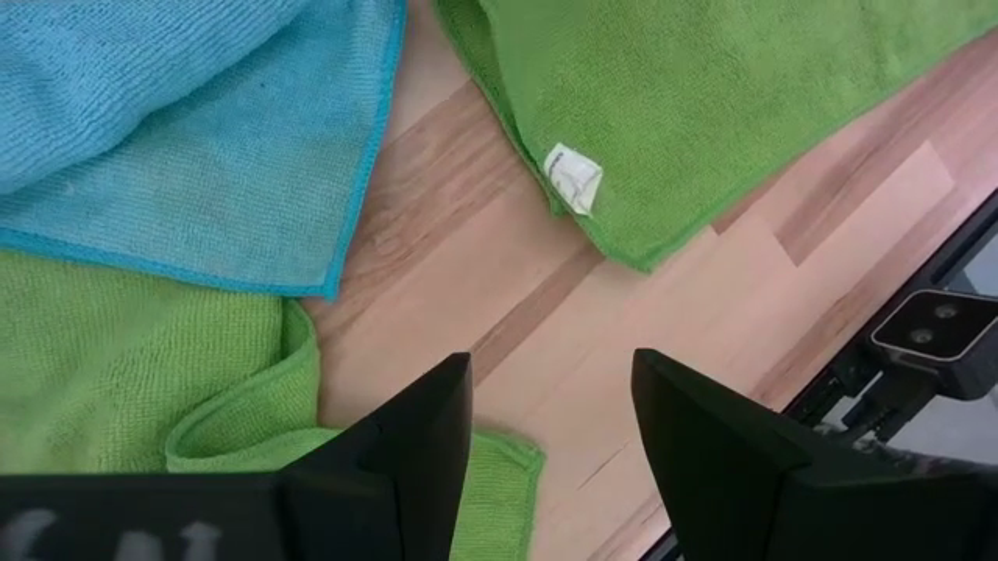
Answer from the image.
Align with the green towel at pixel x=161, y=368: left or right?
left

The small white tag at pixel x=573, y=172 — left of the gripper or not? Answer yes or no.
no

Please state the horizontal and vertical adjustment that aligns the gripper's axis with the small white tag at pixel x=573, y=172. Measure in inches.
right 0.7 in, then up 1.1 in

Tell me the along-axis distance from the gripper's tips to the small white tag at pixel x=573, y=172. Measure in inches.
4.4 in

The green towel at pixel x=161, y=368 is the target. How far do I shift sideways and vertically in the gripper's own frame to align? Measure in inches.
left 5.1 in, then down 1.2 in

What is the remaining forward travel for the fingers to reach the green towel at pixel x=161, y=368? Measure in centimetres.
5.8 cm

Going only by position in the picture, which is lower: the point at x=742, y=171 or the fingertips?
the fingertips

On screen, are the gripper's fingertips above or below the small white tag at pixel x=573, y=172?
below

